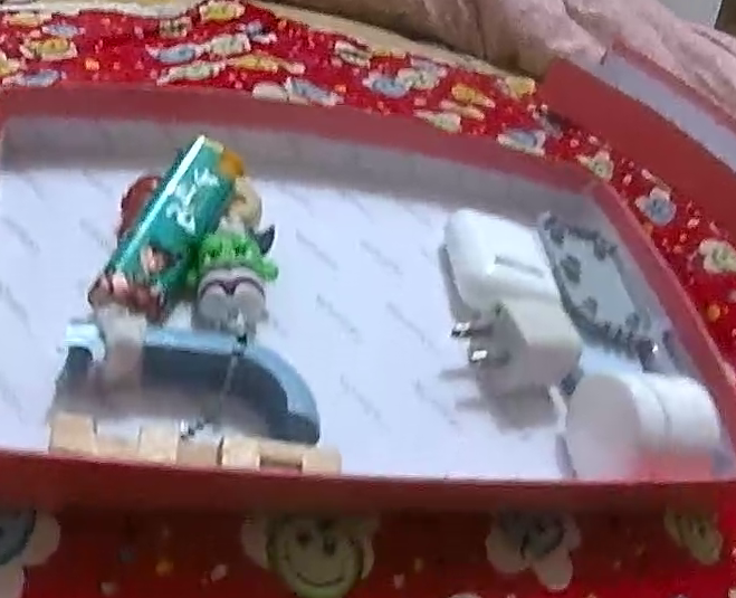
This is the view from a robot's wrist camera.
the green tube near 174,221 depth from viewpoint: 0.21 meters
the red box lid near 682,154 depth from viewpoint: 0.51 meters
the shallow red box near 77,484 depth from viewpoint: 0.14 meters
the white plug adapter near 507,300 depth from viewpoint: 0.24 meters
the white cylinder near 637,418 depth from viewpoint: 0.20 meters
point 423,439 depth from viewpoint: 0.21 meters
